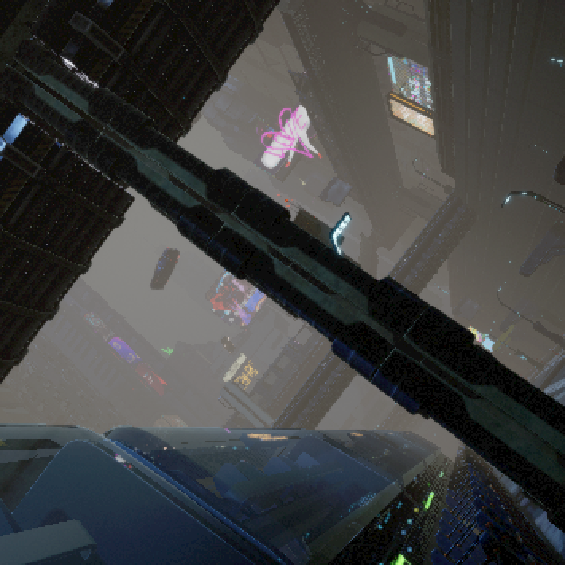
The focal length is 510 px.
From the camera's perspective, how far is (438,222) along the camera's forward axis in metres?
36.9

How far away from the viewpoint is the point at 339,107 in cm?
4115

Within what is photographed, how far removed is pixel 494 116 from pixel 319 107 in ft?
62.7

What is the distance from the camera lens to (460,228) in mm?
37035

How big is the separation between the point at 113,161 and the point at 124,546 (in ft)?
19.5

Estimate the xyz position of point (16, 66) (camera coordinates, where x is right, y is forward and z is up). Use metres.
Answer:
(-5.13, 10.11, 4.12)

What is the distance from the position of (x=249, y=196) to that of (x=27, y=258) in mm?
5472

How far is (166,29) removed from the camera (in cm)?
989

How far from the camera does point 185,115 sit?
11361 millimetres

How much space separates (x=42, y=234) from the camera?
399 inches

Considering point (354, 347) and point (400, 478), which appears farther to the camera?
point (400, 478)

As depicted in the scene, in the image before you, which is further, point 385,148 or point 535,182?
point 385,148

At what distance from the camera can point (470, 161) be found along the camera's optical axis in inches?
1229

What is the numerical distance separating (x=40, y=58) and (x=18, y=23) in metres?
0.77

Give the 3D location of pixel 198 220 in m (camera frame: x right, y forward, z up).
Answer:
(-1.24, 7.53, 0.88)

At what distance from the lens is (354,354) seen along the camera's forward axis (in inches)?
245

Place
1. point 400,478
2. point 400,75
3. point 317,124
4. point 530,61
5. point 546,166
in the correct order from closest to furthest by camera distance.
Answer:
point 400,478
point 530,61
point 546,166
point 317,124
point 400,75

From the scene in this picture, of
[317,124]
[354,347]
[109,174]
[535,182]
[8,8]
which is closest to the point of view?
[354,347]

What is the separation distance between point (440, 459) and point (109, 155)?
2572cm

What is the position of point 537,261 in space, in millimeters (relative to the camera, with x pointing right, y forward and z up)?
(14589, 29704, 1059)

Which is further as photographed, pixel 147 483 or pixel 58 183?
pixel 58 183

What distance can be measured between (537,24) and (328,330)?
18058mm

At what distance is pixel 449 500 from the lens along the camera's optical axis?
1134 centimetres
